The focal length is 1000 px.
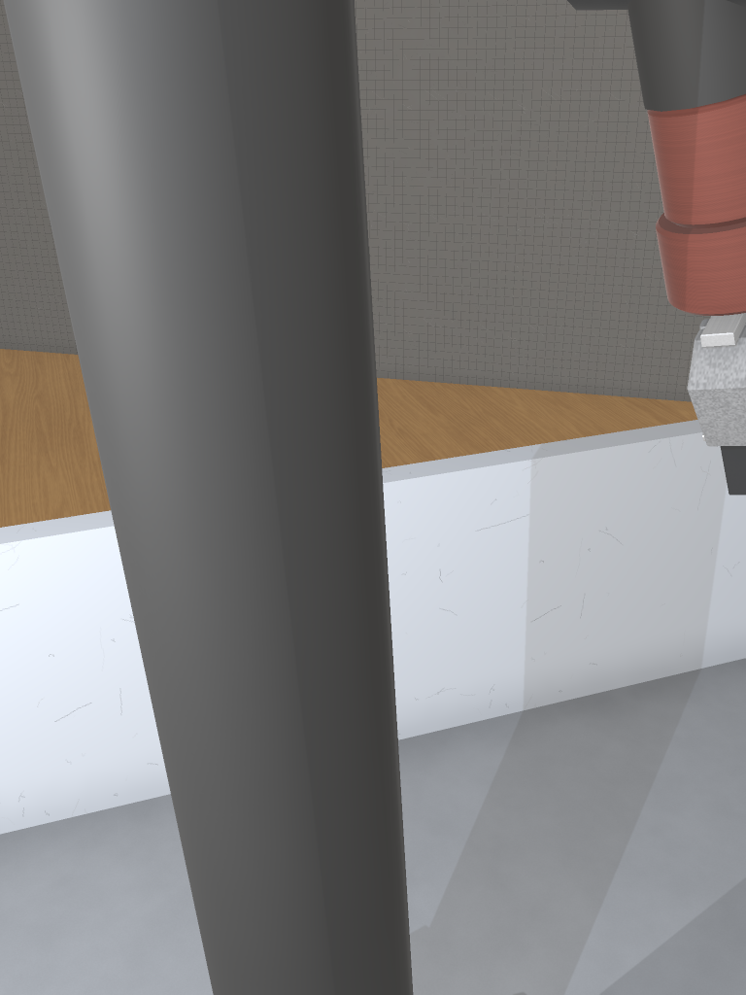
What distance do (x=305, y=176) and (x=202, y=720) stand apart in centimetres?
11.5

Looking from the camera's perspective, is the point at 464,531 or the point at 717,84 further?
the point at 464,531

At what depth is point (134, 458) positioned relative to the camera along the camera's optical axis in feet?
0.61

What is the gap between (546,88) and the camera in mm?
2960

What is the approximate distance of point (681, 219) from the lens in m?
0.43

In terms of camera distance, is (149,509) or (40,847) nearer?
(149,509)

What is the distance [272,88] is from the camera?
6.13 inches

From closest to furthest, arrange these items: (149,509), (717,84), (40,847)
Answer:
(149,509), (717,84), (40,847)

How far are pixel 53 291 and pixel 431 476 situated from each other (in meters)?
3.43

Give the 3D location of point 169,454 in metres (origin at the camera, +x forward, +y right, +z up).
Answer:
(0.182, -0.037, 0.008)

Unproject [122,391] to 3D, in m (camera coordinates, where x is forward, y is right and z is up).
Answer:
(0.179, -0.045, 0.019)

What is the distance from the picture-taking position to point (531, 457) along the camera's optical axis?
621mm

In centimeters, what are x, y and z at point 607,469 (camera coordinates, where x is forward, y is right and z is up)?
(64.0, 15.1, 1.8)

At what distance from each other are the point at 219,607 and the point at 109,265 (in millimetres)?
69

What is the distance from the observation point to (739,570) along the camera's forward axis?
0.72m

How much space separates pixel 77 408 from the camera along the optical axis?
10.777ft

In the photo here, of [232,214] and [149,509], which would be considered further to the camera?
[149,509]

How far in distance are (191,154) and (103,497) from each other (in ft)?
8.57

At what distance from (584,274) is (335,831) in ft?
10.20

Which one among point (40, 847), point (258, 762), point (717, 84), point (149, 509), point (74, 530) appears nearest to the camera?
point (149, 509)

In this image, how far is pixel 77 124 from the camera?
0.514ft

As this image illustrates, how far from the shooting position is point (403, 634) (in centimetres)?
64.2

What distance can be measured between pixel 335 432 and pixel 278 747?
0.07m
